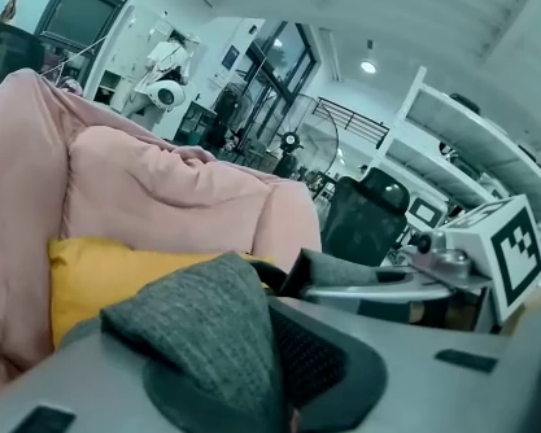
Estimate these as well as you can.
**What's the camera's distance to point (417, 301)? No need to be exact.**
0.1m

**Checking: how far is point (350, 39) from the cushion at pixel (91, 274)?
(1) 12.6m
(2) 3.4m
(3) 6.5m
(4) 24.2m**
(3)

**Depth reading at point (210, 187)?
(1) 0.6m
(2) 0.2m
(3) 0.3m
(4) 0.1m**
(3)

